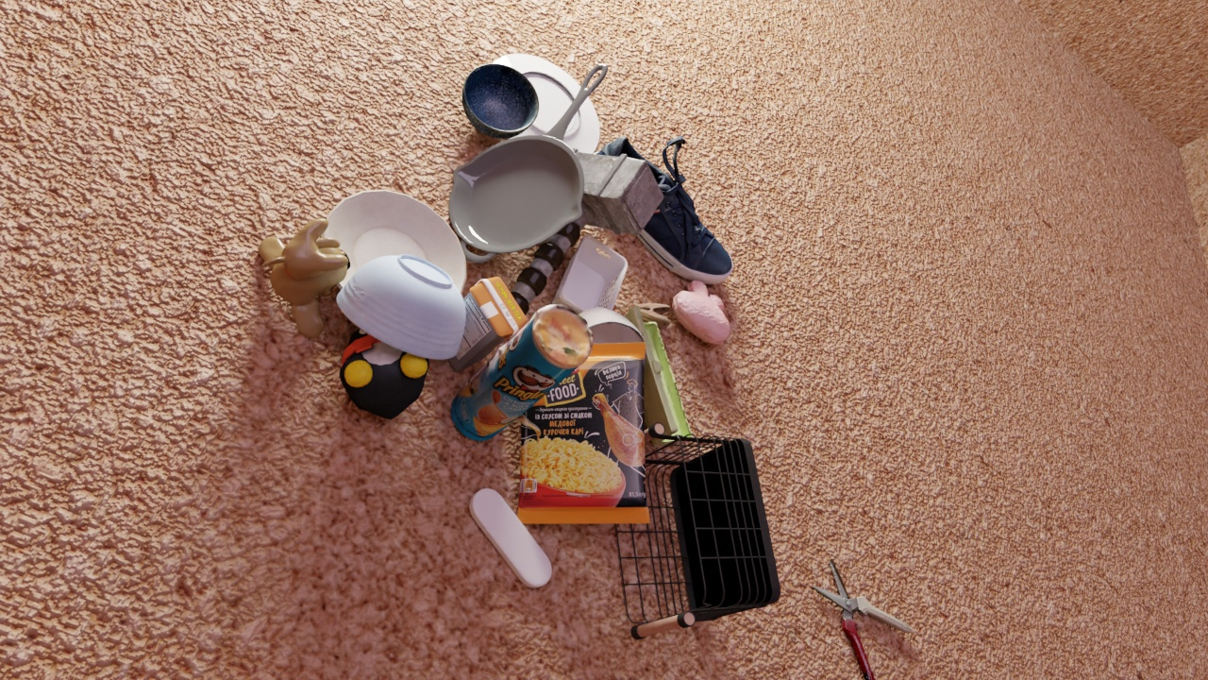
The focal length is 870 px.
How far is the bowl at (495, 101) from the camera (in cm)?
127.4
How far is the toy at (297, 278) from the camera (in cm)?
97.8
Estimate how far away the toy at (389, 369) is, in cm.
99.5
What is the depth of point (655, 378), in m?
1.20
